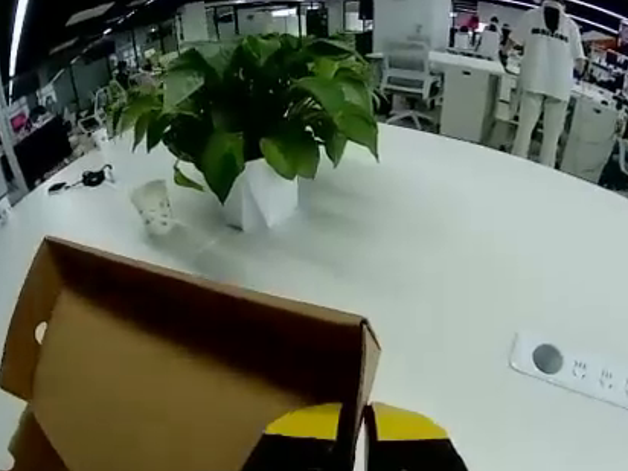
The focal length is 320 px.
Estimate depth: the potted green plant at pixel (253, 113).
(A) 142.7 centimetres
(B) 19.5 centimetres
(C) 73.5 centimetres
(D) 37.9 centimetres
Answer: D
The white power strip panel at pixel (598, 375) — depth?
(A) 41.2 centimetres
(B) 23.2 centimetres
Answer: B
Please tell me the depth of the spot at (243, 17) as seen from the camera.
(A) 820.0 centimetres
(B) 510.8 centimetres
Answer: B
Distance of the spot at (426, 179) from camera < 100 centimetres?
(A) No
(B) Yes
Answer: B
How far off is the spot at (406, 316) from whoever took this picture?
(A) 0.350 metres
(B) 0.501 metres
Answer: A
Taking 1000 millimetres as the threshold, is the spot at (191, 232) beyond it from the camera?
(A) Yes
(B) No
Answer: B
